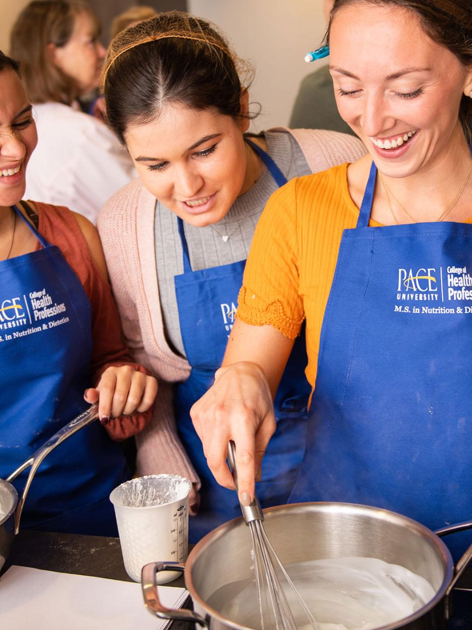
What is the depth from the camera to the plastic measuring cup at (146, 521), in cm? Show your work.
Edge pixels: (138, 477), (138, 582)
Actual span across the line of sight ≈ 11.9 cm
Span in the image = 582 - 477 = 105 px
Focal length ≈ 840 px
Depth = focal length × actual span / span in the image = 840 × 11.9 / 105 = 95.2 cm
